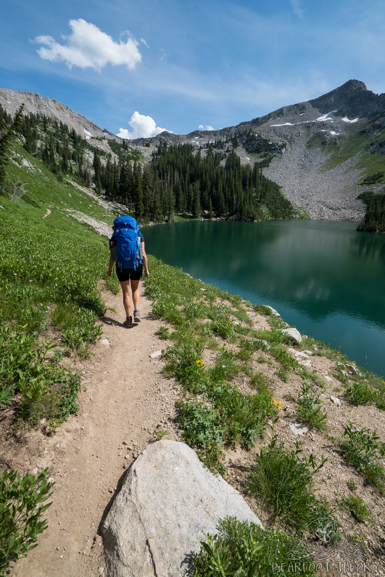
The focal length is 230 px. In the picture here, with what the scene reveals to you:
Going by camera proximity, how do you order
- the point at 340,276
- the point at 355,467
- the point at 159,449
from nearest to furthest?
the point at 159,449 → the point at 355,467 → the point at 340,276

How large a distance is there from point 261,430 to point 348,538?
1.71 meters

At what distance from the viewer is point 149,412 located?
4.48 m

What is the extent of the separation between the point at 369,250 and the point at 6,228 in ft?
222

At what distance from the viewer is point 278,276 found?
106 ft

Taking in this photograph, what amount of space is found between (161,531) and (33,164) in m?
61.6

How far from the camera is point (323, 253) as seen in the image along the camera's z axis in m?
48.8

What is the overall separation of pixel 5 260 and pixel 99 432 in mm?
6143

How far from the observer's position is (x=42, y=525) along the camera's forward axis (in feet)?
7.32

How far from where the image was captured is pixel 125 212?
71.6 meters

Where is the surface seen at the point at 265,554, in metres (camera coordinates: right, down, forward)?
(0.74, 2.69, 2.37)

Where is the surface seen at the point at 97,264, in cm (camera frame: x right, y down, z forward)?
(-462, -118, 1135)

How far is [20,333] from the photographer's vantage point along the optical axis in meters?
4.46

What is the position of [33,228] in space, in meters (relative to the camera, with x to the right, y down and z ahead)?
(-10.60, -4.00, 15.63)

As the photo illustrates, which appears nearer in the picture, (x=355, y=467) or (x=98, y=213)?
(x=355, y=467)

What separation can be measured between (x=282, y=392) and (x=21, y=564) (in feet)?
19.5

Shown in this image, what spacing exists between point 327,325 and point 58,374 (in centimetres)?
2043

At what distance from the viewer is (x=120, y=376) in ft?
17.3

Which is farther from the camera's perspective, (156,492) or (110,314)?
(110,314)

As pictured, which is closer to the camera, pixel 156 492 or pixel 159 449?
pixel 156 492

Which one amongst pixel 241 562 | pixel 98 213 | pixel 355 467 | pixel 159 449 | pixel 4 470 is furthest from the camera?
pixel 98 213

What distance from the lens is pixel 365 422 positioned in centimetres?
637

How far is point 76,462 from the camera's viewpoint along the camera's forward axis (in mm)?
3338
